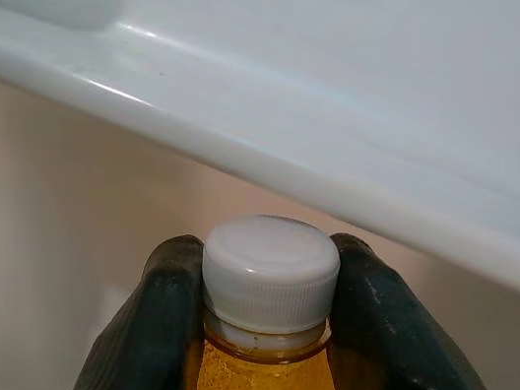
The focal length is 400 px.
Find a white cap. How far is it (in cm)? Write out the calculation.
Location: (271, 268)
Edges: (203, 264), (335, 285)
Span in pixels = √((335 - 203)² + (285 - 264)²) = 134 px
Actual span ≈ 2.6 cm
Distance from the camera = focal length · actual span / span in pixels = 400 · 2.6 / 134 = 7.8 cm
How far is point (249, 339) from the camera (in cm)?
7.6
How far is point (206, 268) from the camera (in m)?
0.08
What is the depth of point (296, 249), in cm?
7.8
